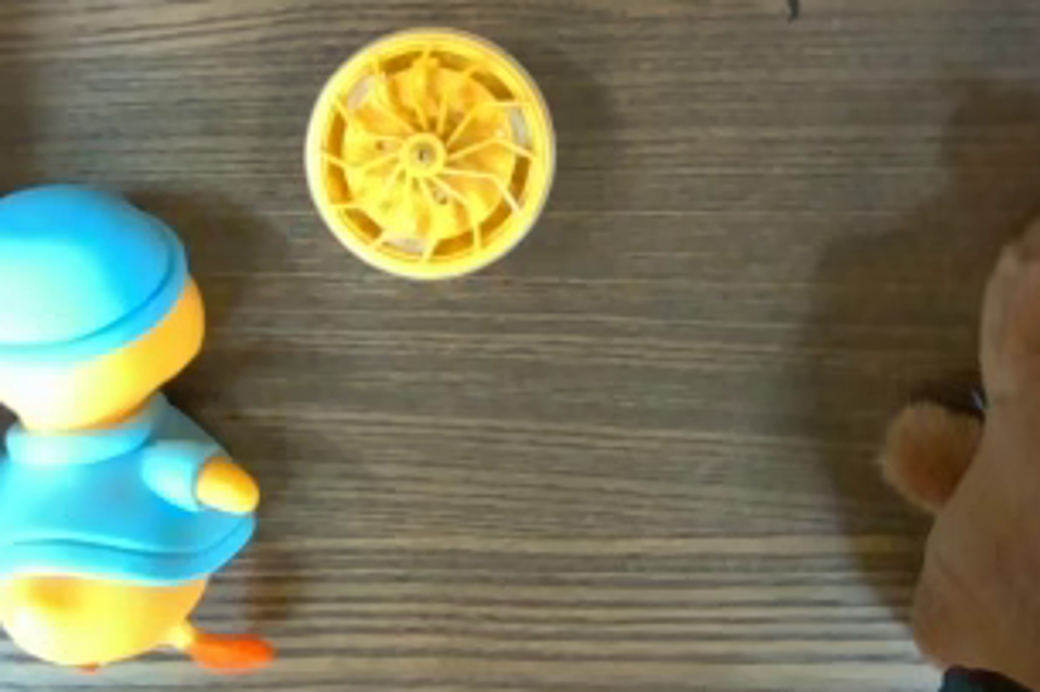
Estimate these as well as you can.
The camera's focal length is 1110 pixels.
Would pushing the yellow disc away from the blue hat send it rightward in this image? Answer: yes
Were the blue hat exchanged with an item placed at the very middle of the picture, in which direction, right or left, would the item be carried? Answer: left
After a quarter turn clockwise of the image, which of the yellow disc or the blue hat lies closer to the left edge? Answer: the blue hat
